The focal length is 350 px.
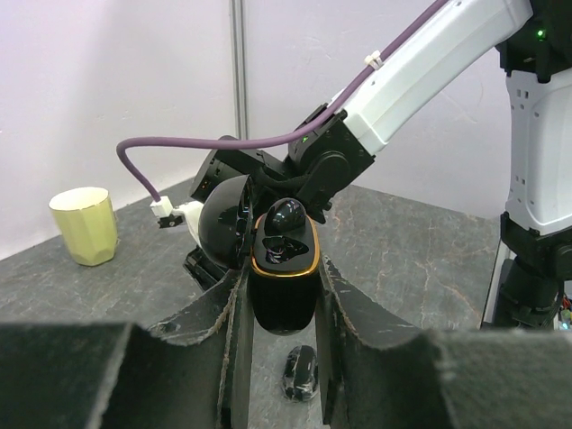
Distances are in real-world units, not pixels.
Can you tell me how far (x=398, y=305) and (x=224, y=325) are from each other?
0.479 metres

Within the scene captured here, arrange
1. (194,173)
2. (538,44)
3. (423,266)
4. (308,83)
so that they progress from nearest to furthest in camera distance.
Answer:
(538,44) → (423,266) → (308,83) → (194,173)

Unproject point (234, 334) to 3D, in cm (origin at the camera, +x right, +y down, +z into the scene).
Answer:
(-1.1, 2.6, 7.7)

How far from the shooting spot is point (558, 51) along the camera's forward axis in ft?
0.988

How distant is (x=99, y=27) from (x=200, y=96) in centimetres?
28.4

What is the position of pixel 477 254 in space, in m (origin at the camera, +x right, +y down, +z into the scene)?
(0.345, 0.072, 0.625)

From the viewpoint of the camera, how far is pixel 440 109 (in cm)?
74.8

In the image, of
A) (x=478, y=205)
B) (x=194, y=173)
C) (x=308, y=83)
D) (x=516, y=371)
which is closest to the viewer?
(x=516, y=371)

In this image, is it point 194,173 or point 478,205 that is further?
point 194,173

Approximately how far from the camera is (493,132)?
2.332 feet

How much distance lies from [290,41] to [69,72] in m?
0.499

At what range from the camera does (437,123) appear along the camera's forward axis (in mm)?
762

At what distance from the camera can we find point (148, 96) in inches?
30.82

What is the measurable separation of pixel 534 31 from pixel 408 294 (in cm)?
36.4

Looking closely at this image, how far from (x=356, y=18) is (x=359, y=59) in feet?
0.274

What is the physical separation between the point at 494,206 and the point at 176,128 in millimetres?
760

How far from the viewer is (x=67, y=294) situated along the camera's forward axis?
1.716 feet

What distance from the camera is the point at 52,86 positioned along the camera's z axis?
622 millimetres

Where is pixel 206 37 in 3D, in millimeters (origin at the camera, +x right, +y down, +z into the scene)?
(-196, -438, 872)

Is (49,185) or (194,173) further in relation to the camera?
(194,173)

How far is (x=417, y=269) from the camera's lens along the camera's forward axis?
586 mm

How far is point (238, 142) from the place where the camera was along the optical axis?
12.57 inches

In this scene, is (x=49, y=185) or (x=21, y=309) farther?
(x=49, y=185)
